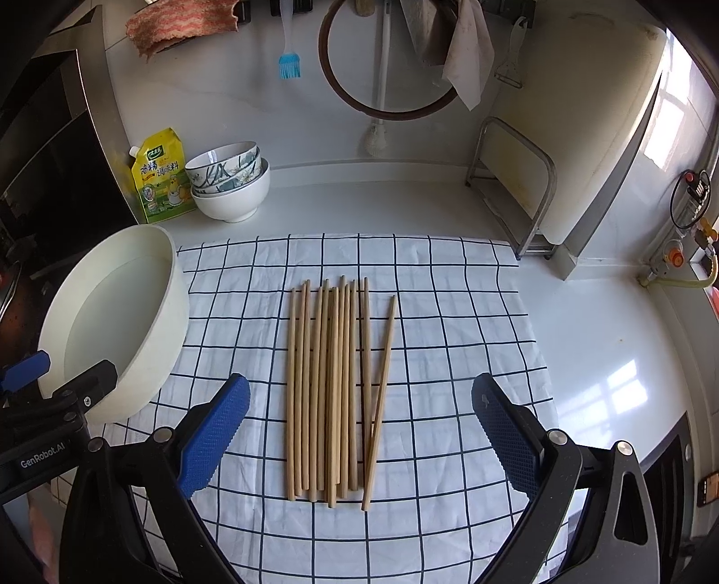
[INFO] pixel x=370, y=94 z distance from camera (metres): 0.35
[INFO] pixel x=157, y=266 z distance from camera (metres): 0.32
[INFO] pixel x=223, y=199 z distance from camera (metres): 0.34
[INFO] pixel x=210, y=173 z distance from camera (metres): 0.30
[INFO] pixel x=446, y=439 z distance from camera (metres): 0.24
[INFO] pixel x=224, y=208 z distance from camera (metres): 0.36
